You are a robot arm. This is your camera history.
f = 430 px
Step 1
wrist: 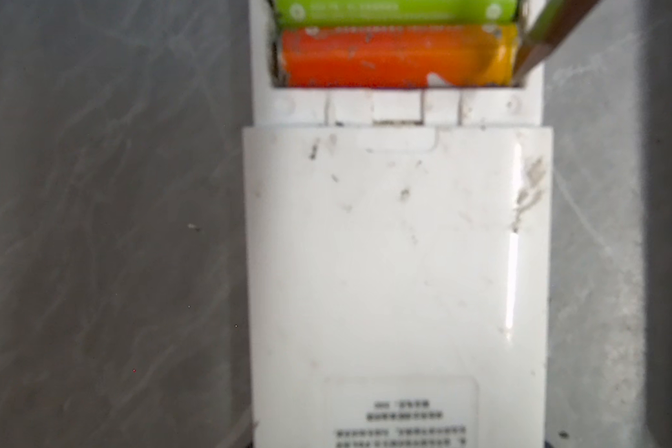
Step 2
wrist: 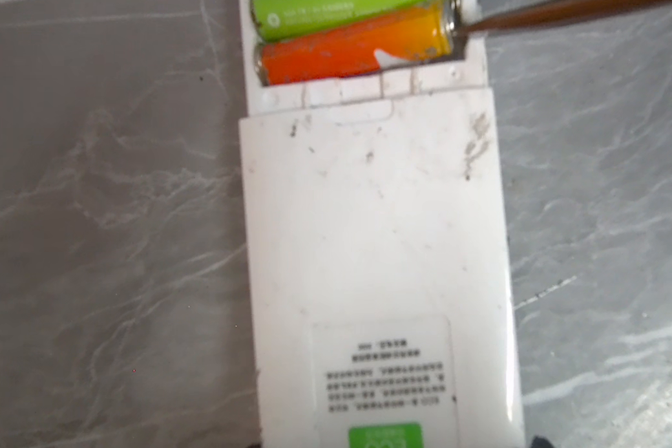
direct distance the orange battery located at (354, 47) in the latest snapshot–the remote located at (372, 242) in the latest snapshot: 4 cm
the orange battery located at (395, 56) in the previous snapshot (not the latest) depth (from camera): 7 cm
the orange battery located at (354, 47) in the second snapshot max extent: 4 cm
